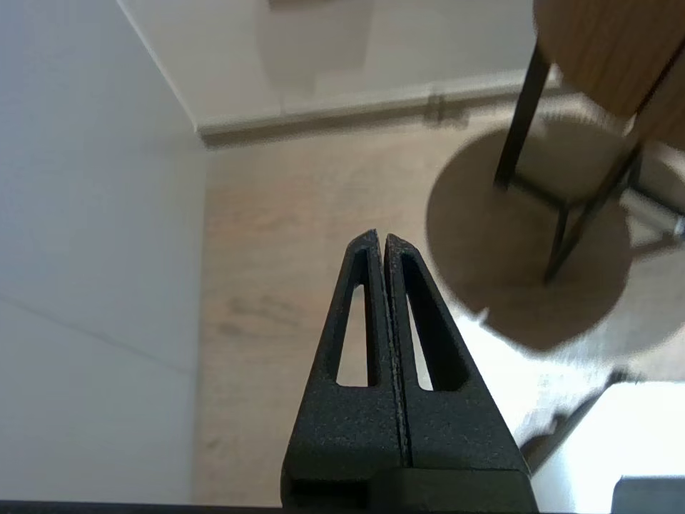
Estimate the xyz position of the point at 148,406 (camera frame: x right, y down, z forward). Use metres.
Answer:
(-0.287, 0.222, 0.683)

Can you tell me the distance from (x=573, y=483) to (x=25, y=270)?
24.63 inches

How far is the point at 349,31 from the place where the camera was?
80.4 cm

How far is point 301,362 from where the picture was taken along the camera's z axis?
0.837 meters

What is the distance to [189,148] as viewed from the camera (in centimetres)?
94.8

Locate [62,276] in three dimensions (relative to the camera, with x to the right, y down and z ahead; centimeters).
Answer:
(-32.3, 2.3, 53.2)

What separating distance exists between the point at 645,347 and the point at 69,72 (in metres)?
0.946

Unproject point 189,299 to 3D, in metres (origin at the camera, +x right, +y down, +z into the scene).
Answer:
(-0.284, 0.080, 0.862)

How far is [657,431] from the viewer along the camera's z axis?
0.505 metres

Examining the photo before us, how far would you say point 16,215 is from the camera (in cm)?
47.2

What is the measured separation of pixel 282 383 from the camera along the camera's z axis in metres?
0.825

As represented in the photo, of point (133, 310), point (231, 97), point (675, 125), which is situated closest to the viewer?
point (675, 125)

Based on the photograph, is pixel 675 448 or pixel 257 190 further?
pixel 257 190

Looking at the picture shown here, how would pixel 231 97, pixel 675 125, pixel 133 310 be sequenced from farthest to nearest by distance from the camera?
pixel 231 97, pixel 133 310, pixel 675 125

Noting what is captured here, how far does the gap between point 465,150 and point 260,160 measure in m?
0.441

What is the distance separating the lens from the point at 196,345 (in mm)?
864

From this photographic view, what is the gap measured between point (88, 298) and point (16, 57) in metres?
0.279

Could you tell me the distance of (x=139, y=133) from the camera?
2.447 ft

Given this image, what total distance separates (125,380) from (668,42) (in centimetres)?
70.1

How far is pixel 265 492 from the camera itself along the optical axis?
76.3cm

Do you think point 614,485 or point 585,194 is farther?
point 585,194

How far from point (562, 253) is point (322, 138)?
21.92 inches
